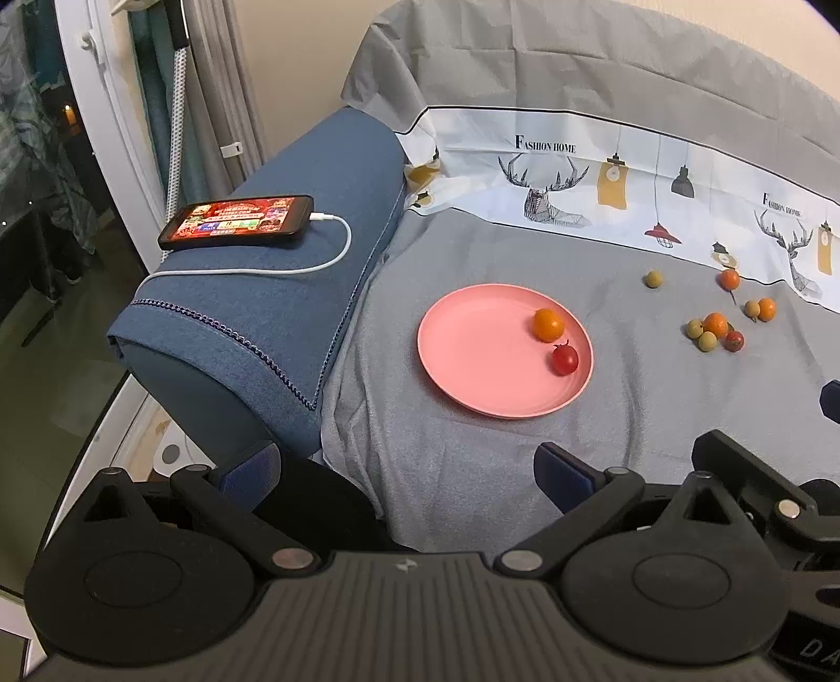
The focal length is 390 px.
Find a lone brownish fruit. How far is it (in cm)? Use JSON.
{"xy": [654, 279], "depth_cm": 51.1}
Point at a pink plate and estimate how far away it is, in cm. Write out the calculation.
Pixel: (473, 357)
Opposite edges: (416, 340), (593, 362)
Span in pixels = √((593 - 416)² + (362 - 340)²) = 178 px
Actual span ≈ 20.1 cm
Distance from the camera = focal length × actual span / span in pixels = 390 × 20.1 / 178 = 44.0 cm
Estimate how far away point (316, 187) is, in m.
0.445
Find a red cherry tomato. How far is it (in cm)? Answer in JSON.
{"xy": [565, 360], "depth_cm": 40.9}
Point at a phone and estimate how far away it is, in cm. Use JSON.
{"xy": [237, 223], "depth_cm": 35.0}
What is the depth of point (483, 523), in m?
0.321
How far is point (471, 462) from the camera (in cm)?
35.9
